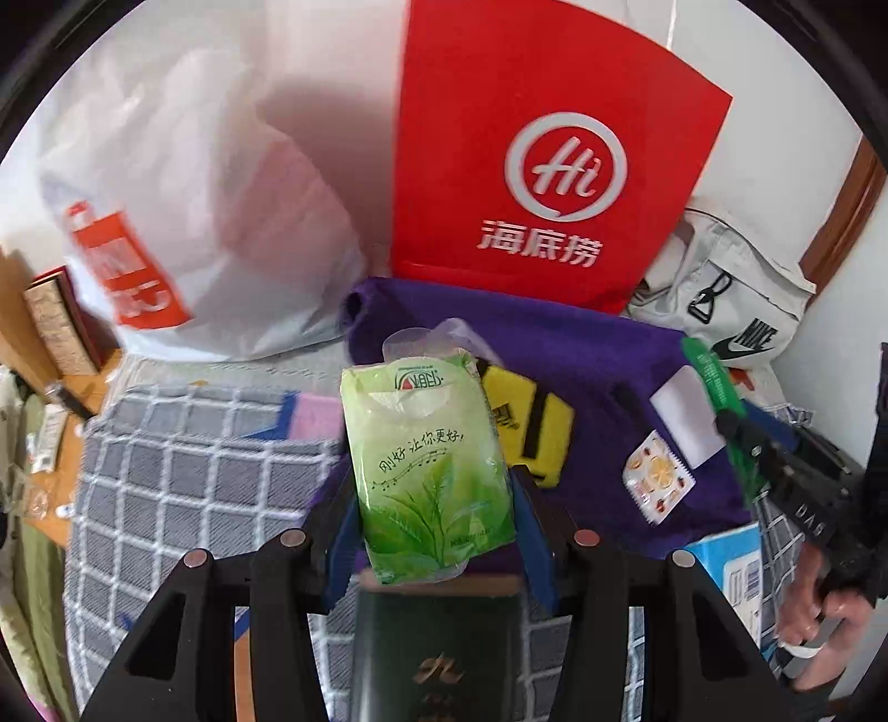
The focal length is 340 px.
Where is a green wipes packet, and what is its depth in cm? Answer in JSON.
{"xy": [427, 457], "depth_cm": 10.4}
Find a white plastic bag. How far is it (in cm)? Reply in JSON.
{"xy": [214, 246], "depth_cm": 12.9}
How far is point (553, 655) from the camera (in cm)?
16.4
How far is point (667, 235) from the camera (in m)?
0.216
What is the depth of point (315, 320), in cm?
23.6
